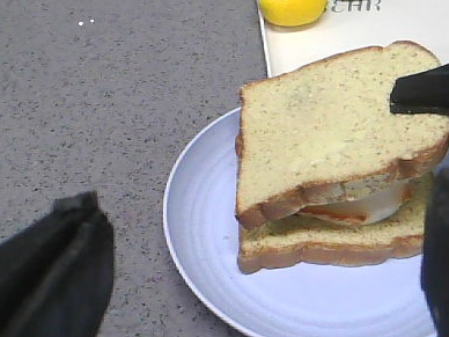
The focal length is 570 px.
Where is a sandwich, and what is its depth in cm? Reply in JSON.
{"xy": [335, 171], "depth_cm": 32.9}
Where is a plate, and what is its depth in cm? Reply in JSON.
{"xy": [330, 313], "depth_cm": 35.0}
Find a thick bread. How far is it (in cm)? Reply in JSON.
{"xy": [322, 139], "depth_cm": 35.1}
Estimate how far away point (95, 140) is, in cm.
46.8
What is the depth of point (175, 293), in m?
0.363
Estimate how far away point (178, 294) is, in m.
0.362
